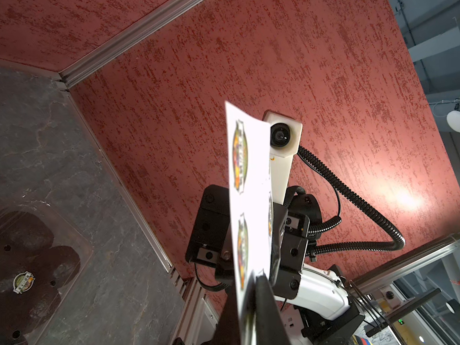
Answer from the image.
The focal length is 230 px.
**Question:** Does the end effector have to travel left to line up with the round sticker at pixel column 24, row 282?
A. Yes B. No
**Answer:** A

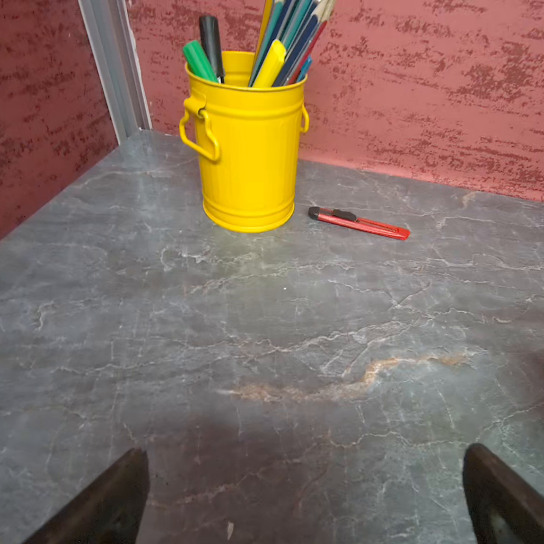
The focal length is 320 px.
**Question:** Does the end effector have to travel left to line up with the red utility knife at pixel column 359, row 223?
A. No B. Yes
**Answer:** A

